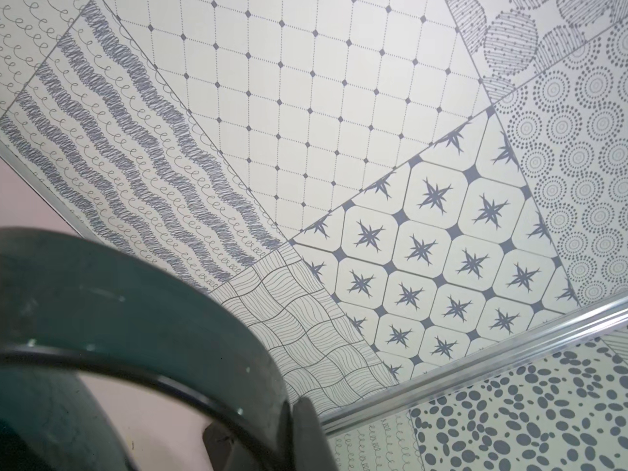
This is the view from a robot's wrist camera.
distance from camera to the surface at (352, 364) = 67.4 cm
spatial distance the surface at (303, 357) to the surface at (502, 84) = 53.3 cm
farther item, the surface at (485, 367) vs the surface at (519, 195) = The surface at (485, 367)
